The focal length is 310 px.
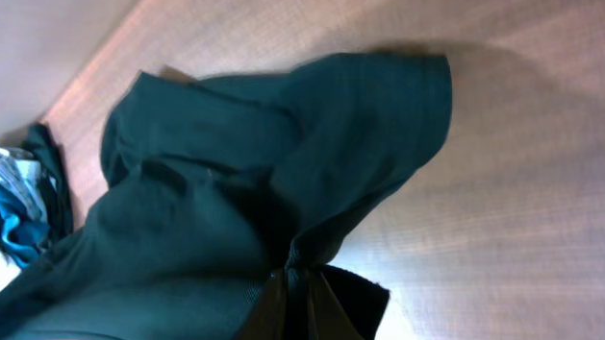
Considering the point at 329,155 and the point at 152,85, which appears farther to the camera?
the point at 152,85

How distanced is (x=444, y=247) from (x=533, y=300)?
6.6 centimetres

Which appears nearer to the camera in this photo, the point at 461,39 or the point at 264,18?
the point at 461,39

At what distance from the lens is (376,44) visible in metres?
0.254

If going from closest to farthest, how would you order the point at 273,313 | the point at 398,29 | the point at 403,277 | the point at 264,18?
the point at 273,313 → the point at 398,29 → the point at 403,277 → the point at 264,18

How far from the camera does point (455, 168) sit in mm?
236

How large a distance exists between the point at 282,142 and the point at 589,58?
0.756 feet

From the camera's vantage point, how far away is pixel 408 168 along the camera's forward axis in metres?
0.247

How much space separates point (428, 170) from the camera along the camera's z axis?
0.248m

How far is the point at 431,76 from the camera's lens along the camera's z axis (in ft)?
0.744

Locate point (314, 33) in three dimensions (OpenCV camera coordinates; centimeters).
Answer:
(1.1, -12.5, 28.3)

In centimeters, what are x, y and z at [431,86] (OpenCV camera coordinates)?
(9.4, -6.1, 22.7)

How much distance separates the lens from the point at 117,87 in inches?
18.47

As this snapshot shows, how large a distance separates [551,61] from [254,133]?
245mm

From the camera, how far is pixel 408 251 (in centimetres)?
26.5

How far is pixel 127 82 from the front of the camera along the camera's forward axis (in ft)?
1.487

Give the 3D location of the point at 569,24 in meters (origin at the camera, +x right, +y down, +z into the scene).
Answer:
(0.165, -0.090, 0.190)

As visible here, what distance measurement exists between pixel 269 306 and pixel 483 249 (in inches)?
8.75

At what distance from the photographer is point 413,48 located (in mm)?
240

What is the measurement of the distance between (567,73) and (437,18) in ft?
0.298

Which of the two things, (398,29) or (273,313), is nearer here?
(273,313)

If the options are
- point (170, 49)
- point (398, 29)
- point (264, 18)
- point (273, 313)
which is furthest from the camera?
point (170, 49)

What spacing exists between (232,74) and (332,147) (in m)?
0.154
